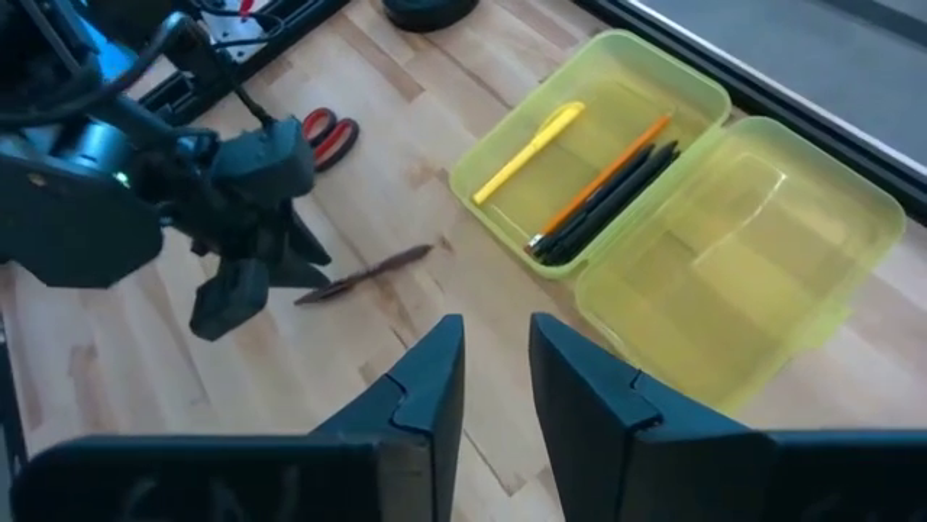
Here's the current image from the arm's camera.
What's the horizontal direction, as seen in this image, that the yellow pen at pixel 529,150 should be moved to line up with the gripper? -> Left
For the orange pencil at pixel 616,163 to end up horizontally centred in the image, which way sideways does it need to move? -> Left
